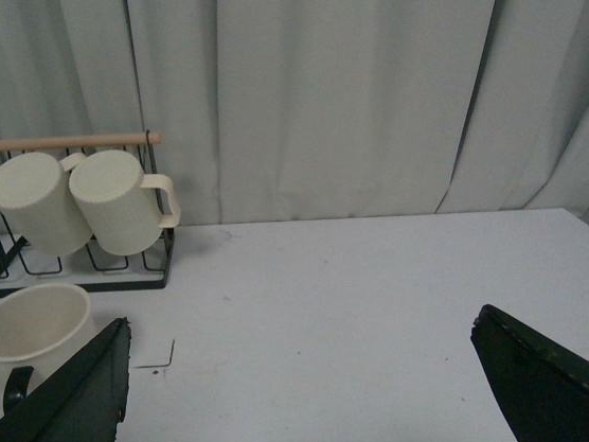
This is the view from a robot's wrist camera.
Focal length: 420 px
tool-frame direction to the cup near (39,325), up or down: down
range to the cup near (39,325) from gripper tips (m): 0.377
